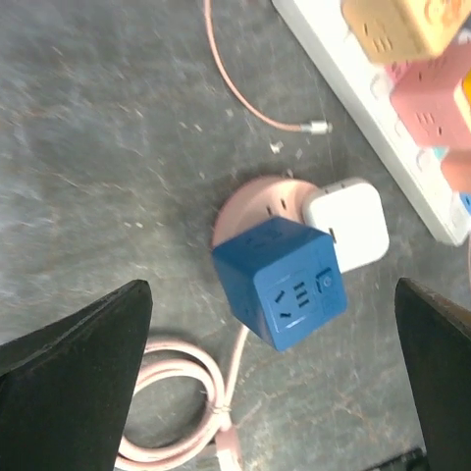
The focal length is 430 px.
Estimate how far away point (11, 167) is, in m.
0.24
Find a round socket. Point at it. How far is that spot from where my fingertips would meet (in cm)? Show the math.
Where the fingertips would meet: at (271, 290), depth: about 14.9 cm
Round socket: at (245, 211), depth: about 30.0 cm
Ahead = object depth - fingertip depth = 30.0 - 14.9 = 15.1 cm
Right of the fingertips: about -2.0 cm
Down from the fingertips: about -3.7 cm
Distance = sqrt(ahead^2 + right^2 + down^2) = sqrt(15.1^2 + (-2.0)^2 + (-3.7)^2) = 15.7 cm
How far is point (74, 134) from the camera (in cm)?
25.2
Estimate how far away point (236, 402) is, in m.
0.36
